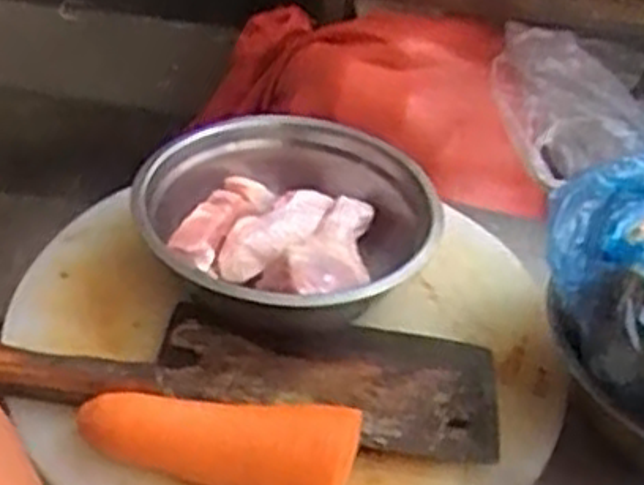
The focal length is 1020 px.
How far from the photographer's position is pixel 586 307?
0.569 metres

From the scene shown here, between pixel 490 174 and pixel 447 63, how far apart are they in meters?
0.140

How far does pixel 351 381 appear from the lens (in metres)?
0.634

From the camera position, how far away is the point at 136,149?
1396mm

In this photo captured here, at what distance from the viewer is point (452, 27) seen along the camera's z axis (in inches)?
44.88

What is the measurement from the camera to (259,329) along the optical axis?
0.662 metres

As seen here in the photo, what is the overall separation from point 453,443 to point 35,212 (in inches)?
39.25

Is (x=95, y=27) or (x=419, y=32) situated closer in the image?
(x=419, y=32)

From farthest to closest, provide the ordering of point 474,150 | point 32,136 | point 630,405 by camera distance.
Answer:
point 32,136 > point 474,150 > point 630,405

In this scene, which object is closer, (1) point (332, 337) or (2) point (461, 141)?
(1) point (332, 337)

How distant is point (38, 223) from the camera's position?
146.3 centimetres

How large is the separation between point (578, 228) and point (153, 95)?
2.848 ft

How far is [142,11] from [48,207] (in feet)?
1.119

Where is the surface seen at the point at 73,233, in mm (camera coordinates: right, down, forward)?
(-181, -7, 736)

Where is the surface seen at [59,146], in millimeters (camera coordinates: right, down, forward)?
(-377, -138, 1443)

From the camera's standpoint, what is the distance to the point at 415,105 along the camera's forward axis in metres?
1.060

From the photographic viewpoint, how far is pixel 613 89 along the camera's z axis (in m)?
1.052

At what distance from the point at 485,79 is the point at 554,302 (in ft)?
1.607

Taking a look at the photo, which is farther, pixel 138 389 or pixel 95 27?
pixel 95 27

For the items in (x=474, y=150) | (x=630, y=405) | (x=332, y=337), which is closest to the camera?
(x=630, y=405)

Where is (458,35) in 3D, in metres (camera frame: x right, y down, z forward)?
(0.150, -0.227, 1.120)

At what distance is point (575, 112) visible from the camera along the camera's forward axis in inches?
40.49

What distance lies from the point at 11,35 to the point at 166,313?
987mm
